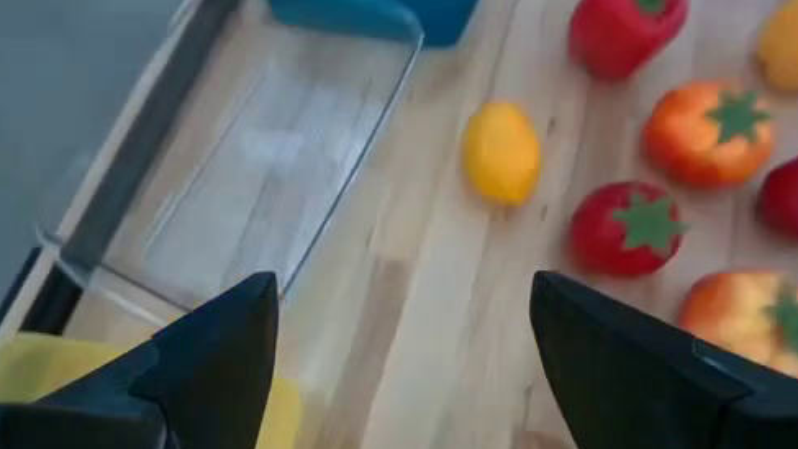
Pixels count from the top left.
1. In the left-right direction, how far is the yellow lemon from the fingers? Reply in plain English.
Looks like 92mm right.
2. Distance from the jaw tips to the yellow lemon along the approach axis? Reply in plain English.
Looks like 270mm.
